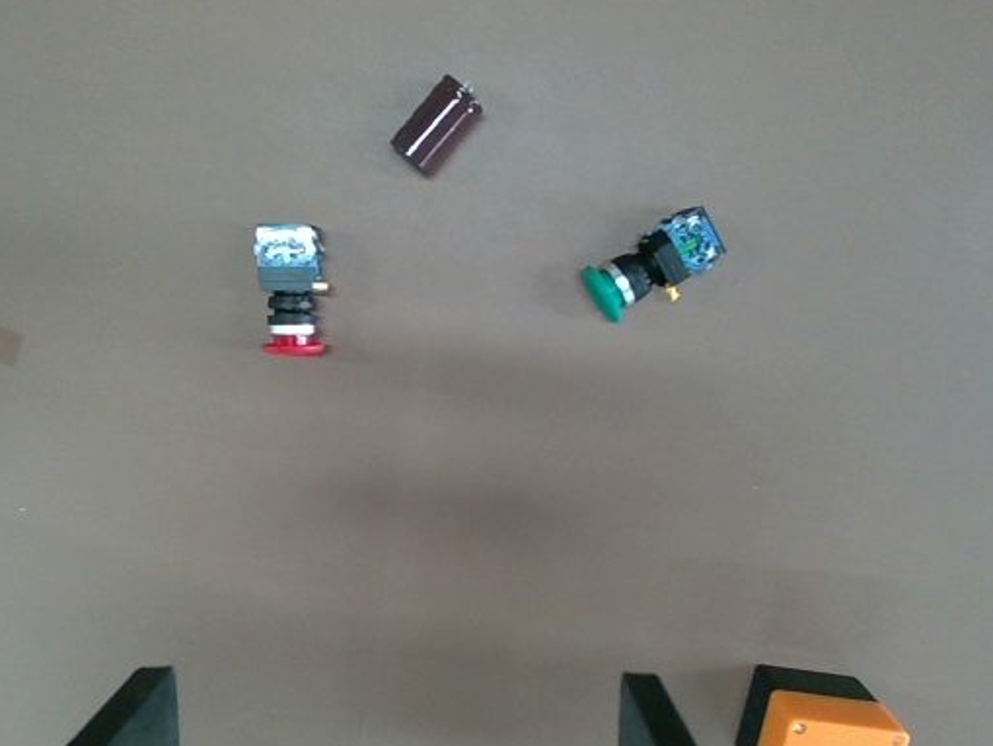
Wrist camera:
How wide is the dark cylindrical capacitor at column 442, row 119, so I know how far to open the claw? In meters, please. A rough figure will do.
0.03 m
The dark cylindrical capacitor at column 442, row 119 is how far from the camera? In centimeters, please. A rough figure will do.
43 cm
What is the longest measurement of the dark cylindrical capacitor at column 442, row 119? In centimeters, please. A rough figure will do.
5 cm
